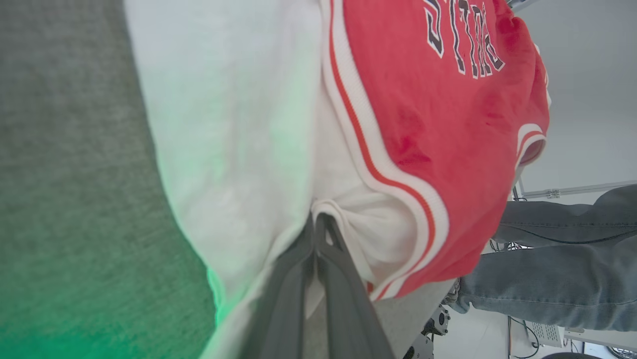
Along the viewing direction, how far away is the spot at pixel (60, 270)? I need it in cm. 5.1
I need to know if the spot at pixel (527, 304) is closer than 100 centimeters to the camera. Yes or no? yes
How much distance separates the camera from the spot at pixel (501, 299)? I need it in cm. 55.6
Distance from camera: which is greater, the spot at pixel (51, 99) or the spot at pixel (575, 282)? spot at pixel (575, 282)
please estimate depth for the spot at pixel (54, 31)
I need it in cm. 5.0
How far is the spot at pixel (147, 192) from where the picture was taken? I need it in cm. 6.1
